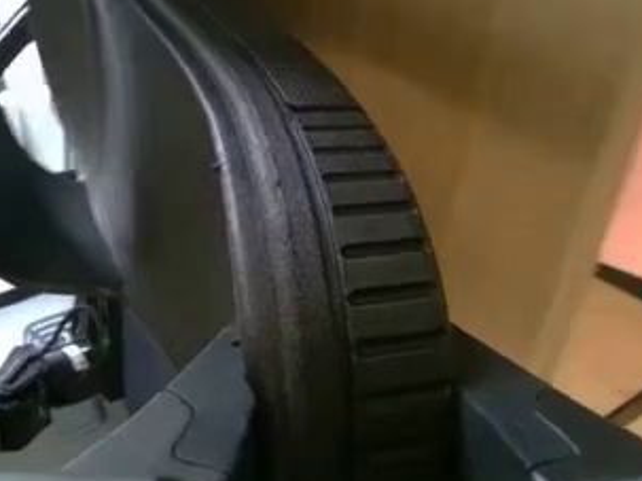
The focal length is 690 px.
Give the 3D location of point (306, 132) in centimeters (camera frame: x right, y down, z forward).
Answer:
(-0.2, -1.4, 9.0)

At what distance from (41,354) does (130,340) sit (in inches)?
3.86

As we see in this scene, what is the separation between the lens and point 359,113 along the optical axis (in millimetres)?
94

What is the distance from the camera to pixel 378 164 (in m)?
0.088

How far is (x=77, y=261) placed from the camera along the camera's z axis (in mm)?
266

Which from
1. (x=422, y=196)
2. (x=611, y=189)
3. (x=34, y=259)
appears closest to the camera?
(x=611, y=189)

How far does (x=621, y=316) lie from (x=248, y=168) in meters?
0.241

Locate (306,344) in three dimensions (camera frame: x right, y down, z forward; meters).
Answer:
(-0.002, 0.011, 0.076)

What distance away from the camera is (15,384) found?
706 mm

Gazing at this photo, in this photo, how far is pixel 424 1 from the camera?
5.64 inches

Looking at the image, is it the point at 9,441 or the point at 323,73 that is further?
the point at 9,441

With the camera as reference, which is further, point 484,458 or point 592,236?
point 592,236

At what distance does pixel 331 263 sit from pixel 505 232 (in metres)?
0.075

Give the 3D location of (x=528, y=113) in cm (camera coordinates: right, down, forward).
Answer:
(4.0, -2.5, 13.4)

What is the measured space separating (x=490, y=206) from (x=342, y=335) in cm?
7.9

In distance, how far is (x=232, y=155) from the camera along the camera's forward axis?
0.295 feet

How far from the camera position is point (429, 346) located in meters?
0.079

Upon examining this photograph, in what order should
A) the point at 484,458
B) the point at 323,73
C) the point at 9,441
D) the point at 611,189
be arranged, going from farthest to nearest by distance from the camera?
the point at 9,441
the point at 611,189
the point at 323,73
the point at 484,458

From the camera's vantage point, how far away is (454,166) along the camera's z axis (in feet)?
0.494

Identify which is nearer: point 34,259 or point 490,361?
point 490,361

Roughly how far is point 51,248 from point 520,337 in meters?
0.188

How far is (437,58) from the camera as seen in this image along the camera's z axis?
0.146 metres
